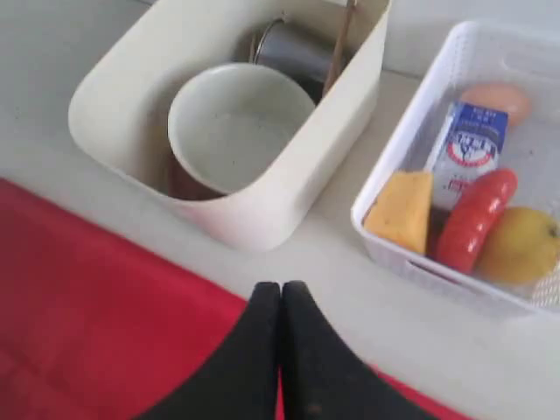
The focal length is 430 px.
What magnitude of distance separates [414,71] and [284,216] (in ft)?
0.70

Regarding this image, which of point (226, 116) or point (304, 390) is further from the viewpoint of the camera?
point (226, 116)

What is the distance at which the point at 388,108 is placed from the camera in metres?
0.43

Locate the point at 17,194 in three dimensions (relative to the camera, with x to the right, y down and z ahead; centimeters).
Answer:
(-28.1, 0.3, 46.9)

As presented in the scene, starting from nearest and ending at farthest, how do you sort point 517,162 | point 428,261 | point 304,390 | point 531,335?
point 304,390 → point 428,261 → point 531,335 → point 517,162

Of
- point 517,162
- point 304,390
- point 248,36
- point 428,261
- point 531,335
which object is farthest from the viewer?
point 248,36

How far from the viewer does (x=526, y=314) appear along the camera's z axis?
282 millimetres

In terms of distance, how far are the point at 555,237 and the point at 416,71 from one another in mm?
214

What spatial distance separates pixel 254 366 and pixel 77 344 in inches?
14.66

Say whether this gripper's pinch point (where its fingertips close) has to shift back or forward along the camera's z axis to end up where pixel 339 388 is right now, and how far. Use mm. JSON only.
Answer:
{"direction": "back", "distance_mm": 51}

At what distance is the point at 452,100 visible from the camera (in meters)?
0.41

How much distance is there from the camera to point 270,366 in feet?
0.25

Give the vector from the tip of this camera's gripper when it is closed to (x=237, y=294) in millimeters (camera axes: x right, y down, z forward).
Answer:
(-37, 56, 260)

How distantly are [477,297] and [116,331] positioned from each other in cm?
29.7

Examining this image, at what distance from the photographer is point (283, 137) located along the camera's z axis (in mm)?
410

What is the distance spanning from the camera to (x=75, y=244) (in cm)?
42.8

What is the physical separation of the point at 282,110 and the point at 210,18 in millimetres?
108

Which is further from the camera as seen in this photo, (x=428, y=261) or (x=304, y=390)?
(x=428, y=261)

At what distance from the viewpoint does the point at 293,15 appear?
42.5 centimetres

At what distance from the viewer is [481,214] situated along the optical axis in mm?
299

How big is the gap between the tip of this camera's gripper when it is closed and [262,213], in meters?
0.19

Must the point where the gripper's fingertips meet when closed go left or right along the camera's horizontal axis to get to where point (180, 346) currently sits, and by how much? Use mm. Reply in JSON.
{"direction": "left", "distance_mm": 84}

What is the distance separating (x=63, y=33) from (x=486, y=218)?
56.3cm

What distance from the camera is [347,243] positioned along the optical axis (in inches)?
14.98

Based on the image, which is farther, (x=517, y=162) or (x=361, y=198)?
(x=517, y=162)

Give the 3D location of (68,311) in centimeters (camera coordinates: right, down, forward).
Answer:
(-19.3, 11.0, 40.1)

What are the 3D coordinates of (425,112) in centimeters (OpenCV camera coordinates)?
(12.3, -6.7, 36.1)
